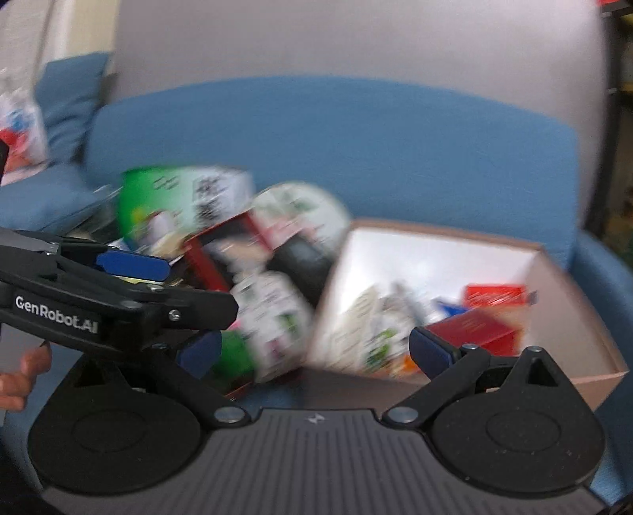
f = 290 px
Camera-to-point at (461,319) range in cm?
28.3 cm
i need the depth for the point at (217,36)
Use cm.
47.5 cm
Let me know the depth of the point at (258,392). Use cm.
29.1 cm
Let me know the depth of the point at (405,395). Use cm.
18.8 cm
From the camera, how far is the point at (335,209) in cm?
44.6 cm
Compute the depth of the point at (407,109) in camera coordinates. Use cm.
40.6 cm
